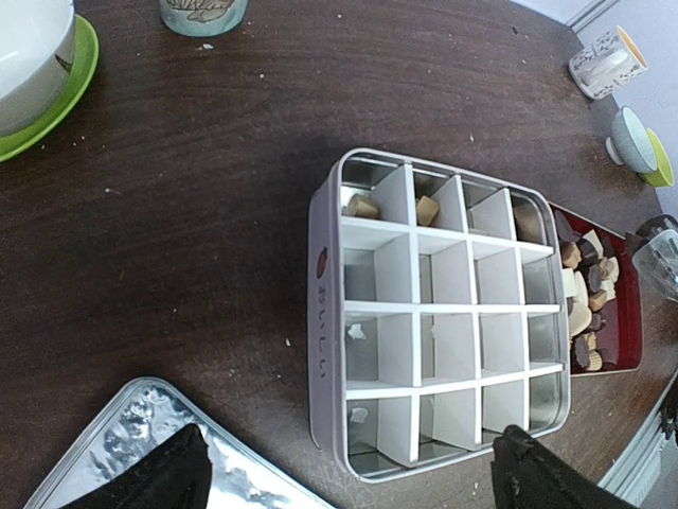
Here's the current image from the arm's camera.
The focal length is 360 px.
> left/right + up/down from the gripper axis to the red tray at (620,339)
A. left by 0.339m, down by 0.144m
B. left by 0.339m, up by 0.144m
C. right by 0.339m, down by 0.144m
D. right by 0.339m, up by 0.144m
C
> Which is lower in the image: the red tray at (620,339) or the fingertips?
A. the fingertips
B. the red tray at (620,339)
A
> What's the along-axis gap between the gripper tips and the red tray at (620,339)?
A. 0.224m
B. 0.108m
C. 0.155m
A
